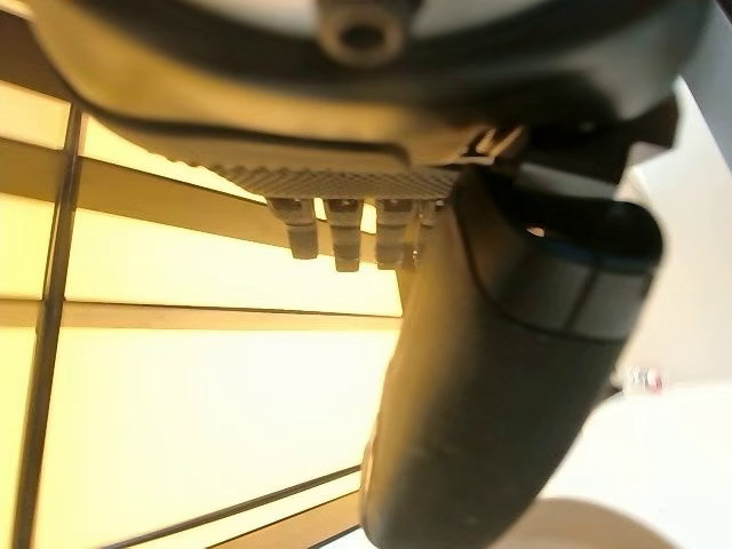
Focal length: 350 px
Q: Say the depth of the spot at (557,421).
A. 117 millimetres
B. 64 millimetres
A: B.
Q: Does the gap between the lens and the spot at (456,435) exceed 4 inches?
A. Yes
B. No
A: B.
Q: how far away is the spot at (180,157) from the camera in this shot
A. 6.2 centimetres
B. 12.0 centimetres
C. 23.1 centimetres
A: A.
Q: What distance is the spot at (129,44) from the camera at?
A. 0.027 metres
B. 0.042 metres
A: B.
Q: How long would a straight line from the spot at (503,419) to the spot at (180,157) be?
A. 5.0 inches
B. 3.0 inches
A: B.
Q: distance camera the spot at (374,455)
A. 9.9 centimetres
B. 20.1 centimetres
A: A.
